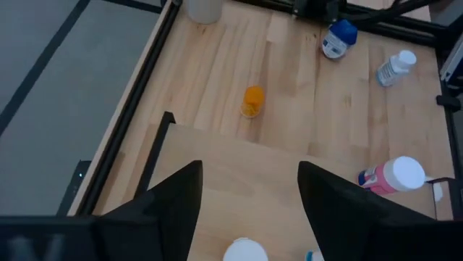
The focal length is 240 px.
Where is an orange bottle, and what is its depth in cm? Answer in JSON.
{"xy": [255, 96], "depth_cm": 47.2}
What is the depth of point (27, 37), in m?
1.532
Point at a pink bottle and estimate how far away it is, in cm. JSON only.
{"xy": [396, 176], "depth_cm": 27.0}
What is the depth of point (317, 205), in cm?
8.9
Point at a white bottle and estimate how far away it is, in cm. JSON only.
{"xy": [396, 67], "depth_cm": 54.6}
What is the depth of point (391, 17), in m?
0.616
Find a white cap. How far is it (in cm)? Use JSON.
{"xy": [244, 250], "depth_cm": 23.1}
